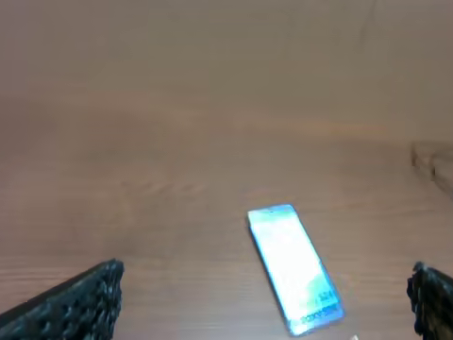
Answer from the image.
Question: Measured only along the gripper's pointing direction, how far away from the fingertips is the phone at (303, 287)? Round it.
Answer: Around 20 centimeters forward.

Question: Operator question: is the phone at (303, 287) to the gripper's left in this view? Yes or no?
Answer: no

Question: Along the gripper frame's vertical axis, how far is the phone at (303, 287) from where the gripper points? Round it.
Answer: The gripper should go 22 centimeters down.

